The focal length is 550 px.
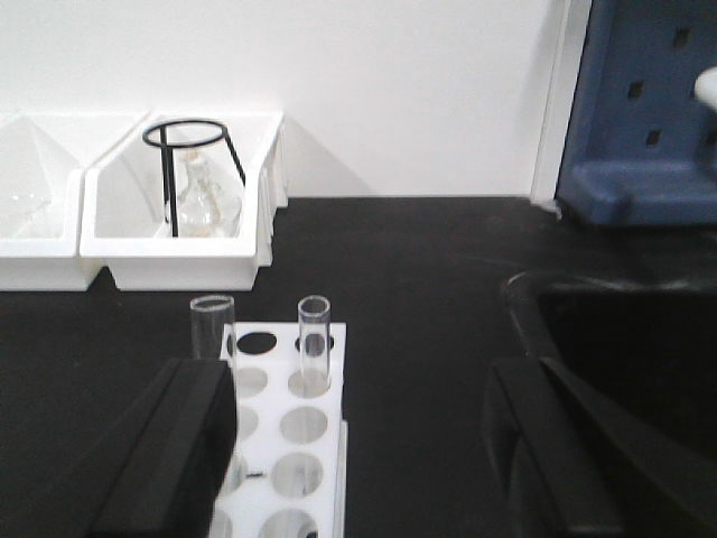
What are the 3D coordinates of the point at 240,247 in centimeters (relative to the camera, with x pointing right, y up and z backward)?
(-10.4, 0.4, -49.3)

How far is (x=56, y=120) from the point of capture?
0.667 meters

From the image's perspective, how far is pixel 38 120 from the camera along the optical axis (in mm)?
667

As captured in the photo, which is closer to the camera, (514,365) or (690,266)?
(514,365)

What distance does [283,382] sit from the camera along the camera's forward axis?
301mm

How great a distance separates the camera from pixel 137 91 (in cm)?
65.9

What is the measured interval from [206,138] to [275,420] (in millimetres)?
389

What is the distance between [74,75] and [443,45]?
16.73 inches

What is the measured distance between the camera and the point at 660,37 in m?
0.598

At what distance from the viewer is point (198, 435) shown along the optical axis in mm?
89

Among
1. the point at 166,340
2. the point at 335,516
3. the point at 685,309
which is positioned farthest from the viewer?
the point at 685,309

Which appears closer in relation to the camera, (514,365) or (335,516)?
(514,365)

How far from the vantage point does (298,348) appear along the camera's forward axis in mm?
328

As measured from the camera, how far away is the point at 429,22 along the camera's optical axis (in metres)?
0.620

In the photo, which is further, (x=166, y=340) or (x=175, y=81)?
(x=175, y=81)

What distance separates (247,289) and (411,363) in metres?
0.182

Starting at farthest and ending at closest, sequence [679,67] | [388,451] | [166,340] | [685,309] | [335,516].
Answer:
[679,67], [685,309], [166,340], [388,451], [335,516]

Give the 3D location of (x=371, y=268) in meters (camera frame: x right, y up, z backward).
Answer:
(0.014, -0.017, -0.573)

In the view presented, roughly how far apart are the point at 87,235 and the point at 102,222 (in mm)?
21

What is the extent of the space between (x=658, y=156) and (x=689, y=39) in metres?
0.131

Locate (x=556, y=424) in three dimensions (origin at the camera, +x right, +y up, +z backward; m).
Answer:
(0.033, -0.029, -0.094)

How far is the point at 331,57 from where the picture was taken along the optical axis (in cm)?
63.9

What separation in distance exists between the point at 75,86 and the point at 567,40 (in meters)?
0.562
